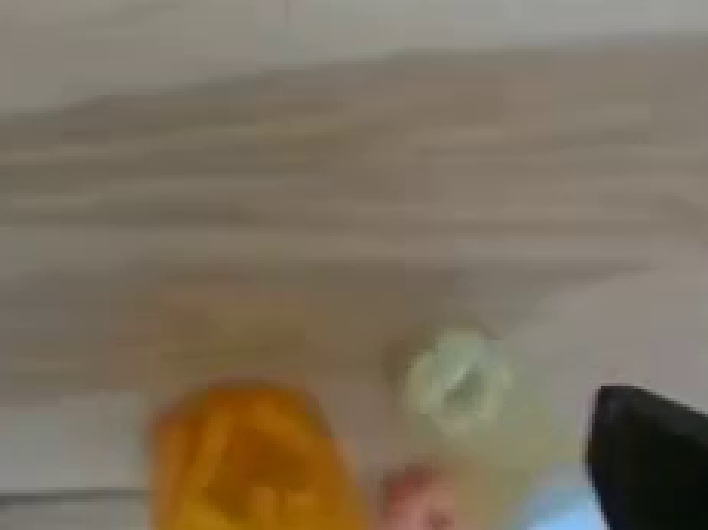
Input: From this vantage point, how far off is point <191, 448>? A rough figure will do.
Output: Approximately 18 cm.
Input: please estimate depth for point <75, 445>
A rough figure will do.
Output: Approximately 19 cm.
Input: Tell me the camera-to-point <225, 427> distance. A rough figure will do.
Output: Approximately 19 cm.
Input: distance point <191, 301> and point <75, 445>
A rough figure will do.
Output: Approximately 4 cm.
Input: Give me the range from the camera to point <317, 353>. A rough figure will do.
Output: Approximately 20 cm.
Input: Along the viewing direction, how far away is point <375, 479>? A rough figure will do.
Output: Approximately 21 cm.
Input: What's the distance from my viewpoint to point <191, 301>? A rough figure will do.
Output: Approximately 19 cm.
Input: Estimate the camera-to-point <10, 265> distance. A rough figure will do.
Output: Approximately 17 cm.
